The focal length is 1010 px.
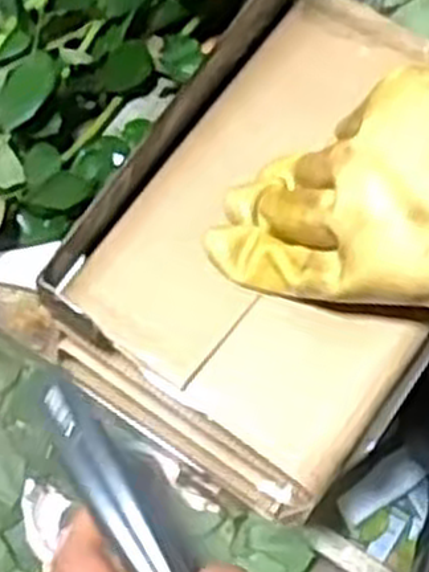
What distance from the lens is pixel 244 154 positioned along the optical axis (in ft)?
1.533

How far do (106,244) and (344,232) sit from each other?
0.366 ft

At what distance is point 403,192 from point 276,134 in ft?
0.318

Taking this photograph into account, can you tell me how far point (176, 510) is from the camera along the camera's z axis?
0.569 meters

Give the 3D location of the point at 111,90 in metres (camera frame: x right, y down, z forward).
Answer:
(-0.062, -0.116, 0.615)

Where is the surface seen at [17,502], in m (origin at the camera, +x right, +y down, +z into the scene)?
(-0.111, 0.122, 0.557)

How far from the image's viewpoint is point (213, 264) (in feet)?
1.476

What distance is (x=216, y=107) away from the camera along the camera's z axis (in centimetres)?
47.7

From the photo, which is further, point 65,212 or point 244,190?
point 65,212

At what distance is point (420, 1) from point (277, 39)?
6.9 centimetres

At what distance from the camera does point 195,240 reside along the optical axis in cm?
45.7

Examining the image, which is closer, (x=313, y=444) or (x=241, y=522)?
(x=313, y=444)

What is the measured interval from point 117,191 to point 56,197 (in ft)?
0.397

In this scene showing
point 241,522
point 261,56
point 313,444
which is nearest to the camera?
point 313,444

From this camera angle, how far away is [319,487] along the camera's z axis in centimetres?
42.3

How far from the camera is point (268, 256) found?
0.438 metres

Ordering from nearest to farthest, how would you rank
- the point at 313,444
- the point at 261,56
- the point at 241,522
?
the point at 313,444 < the point at 261,56 < the point at 241,522

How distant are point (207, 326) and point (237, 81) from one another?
0.392ft

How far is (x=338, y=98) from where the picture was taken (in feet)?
1.580

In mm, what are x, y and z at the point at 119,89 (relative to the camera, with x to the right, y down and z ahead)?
(-57, -117, 614)

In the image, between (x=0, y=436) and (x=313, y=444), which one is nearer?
(x=313, y=444)

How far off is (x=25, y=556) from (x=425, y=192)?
30.7cm

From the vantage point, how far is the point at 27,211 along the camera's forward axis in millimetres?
577
